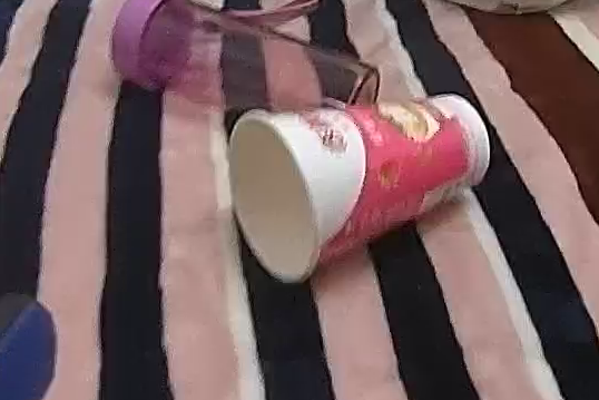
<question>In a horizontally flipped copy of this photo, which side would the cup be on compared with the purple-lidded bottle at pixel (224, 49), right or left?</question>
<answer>left</answer>
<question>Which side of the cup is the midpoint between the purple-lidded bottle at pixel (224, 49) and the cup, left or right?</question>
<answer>left</answer>
